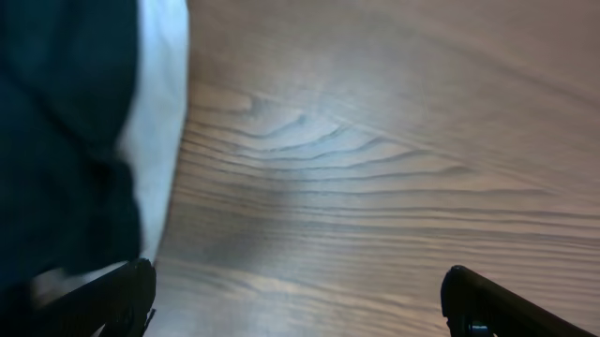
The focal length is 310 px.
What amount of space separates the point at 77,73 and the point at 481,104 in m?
0.28

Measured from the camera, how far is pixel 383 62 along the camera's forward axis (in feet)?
0.75

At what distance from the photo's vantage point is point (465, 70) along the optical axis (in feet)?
0.80

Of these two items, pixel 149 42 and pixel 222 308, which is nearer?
pixel 149 42

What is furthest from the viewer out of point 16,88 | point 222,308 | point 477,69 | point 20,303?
point 477,69

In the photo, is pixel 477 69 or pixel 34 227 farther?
pixel 477 69

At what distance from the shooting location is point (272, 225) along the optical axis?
0.23 meters

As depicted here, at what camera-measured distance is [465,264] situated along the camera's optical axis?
0.26m

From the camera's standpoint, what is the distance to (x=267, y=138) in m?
0.22

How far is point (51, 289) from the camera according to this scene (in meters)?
0.18

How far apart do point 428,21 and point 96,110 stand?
23.7 cm

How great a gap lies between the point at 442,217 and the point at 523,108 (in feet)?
0.39

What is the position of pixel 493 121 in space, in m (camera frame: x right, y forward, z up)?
(0.161, 0.253, 0.040)

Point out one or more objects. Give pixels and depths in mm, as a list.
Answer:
- black cloth (56, 140): 160 mm

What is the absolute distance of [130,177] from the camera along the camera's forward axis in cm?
18.0

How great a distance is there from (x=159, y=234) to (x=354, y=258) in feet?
0.47

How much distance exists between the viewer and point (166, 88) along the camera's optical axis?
7.10 inches

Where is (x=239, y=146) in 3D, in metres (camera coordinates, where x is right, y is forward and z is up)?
(-0.043, 0.215, 0.016)
